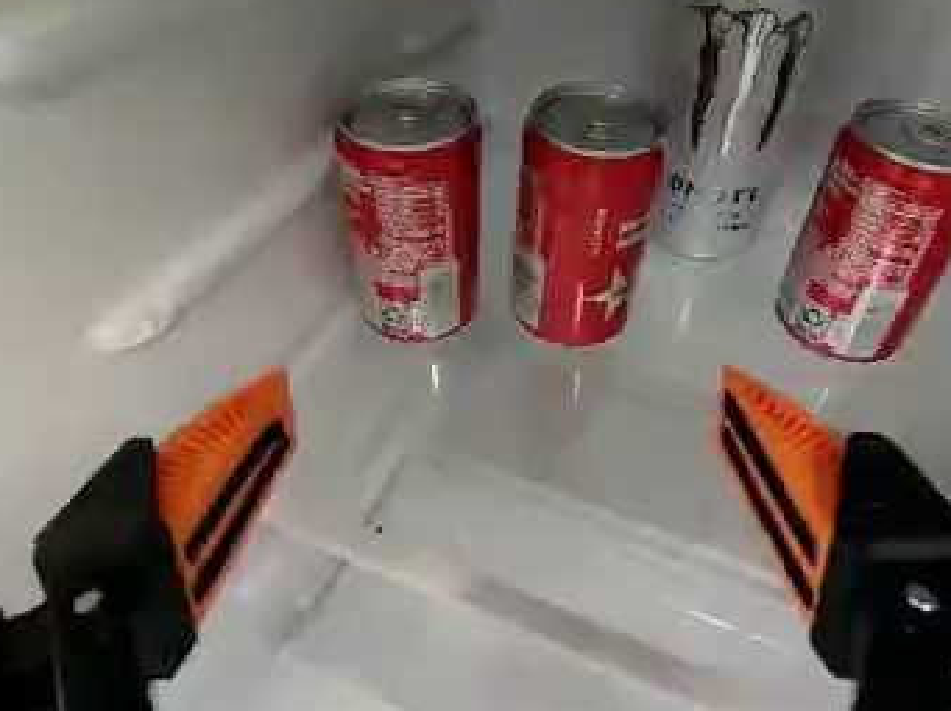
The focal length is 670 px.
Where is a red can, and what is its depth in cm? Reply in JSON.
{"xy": [907, 182], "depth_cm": 24.2}
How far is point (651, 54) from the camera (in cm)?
36.0
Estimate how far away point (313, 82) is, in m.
0.258
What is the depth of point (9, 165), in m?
0.159
